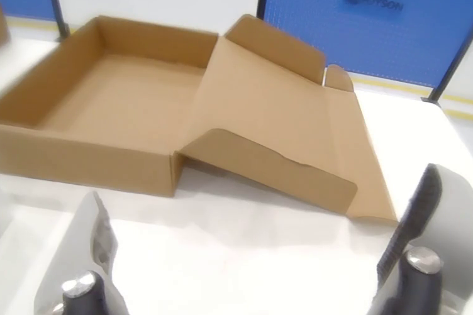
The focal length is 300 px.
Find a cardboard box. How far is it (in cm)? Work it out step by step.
Pixel: (124, 100)
Opposite edges: (17, 83), (363, 124)
Span in pixels = √((363 - 17)² + (124 - 83)²) = 348 px
Actual span ≈ 48.9 cm
Distance from the camera = focal length · actual span / span in pixels = 300 · 48.9 / 348 = 42.2 cm
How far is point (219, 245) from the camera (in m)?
0.31
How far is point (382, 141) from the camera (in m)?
0.48
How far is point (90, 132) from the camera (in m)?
0.40
